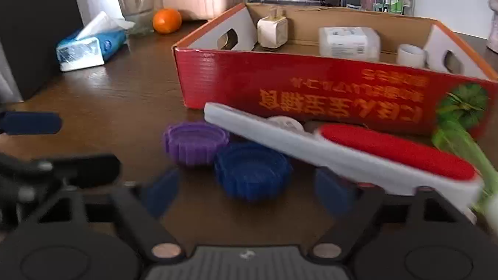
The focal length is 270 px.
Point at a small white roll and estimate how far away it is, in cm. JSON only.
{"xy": [411, 56], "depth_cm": 33.6}
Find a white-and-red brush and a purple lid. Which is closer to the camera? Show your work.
White-and-red brush: pixel (339, 153), depth: about 17.1 cm
Purple lid: pixel (196, 142), depth: about 20.9 cm
Depths: 17.1 < 20.9
Closer to the camera: white-and-red brush
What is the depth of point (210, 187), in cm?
19.8
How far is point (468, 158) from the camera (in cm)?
16.0
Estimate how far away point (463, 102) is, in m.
0.190
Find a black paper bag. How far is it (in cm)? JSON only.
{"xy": [27, 3], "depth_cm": 34.1}
